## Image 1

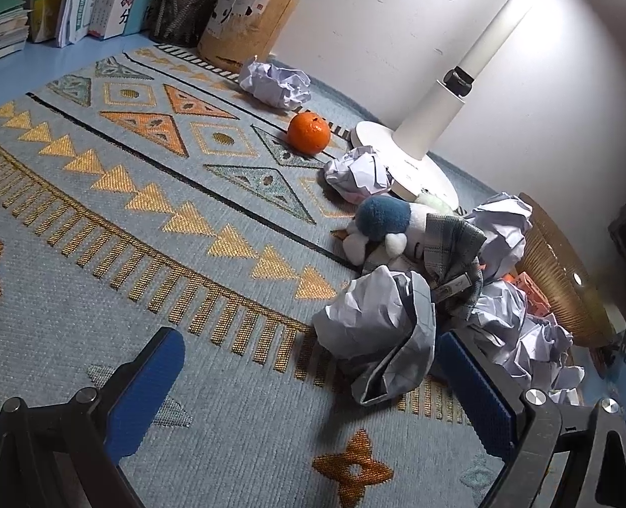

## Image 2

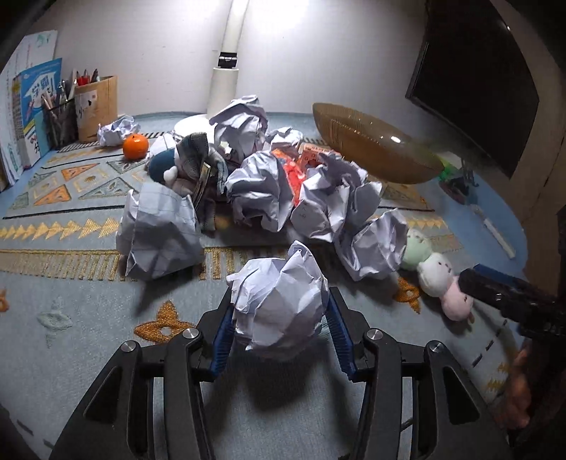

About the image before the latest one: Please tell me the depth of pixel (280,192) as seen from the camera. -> Estimated at 21.7 cm.
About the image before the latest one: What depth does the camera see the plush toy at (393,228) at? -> Looks like 18.7 cm.
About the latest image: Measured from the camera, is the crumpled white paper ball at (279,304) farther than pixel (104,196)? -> Nope.
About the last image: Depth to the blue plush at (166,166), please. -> It's about 17.0 cm away.
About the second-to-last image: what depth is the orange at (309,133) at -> Around 24.8 cm.
